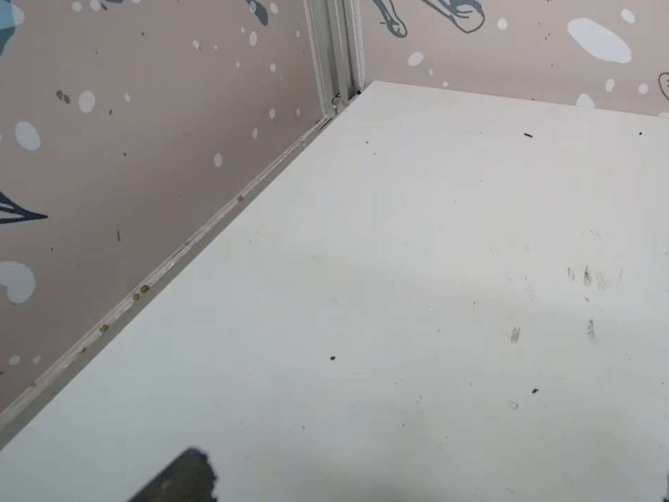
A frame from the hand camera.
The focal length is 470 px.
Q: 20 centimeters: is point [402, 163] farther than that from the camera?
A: Yes.
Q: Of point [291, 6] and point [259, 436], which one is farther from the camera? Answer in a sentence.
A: Point [291, 6] sits farther back.
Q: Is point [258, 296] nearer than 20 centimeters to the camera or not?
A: No.
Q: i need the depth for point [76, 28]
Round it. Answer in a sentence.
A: That's 31 centimeters.
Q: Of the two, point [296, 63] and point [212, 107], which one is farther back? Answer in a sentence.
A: I'd go with point [296, 63].
